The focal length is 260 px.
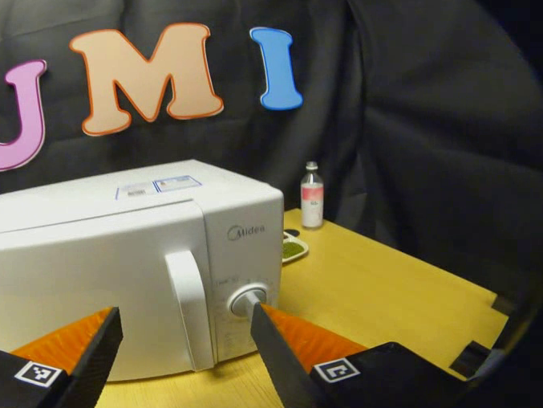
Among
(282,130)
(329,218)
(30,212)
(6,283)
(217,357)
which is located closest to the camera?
(6,283)

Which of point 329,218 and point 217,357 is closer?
point 217,357

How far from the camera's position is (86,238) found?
0.137 meters

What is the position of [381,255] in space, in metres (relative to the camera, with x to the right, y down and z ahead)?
(0.252, 0.122, 0.525)

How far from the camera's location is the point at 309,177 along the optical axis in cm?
62.1

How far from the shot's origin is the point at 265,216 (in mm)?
204

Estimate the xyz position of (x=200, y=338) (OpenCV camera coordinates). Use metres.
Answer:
(-0.052, 0.135, 0.192)

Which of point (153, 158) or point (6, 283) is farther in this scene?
point (153, 158)

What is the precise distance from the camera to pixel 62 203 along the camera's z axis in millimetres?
186

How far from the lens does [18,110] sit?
0.341m

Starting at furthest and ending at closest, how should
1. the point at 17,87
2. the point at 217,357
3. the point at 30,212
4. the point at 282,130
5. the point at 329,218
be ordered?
the point at 329,218, the point at 282,130, the point at 17,87, the point at 217,357, the point at 30,212

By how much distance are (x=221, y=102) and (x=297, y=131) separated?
249 millimetres

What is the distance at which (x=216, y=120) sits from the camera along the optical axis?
0.609 meters

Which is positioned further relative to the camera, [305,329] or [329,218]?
[329,218]

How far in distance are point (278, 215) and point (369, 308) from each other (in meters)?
0.291

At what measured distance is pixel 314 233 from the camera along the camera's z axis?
644 millimetres

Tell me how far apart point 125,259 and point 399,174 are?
902 mm

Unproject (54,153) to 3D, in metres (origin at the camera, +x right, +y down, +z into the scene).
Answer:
(-0.487, -0.140, 0.425)

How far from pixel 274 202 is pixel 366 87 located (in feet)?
2.829

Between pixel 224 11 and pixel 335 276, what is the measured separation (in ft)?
2.613

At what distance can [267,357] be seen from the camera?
0.116 m

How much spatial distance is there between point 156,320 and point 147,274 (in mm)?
57

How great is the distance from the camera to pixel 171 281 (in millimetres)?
165
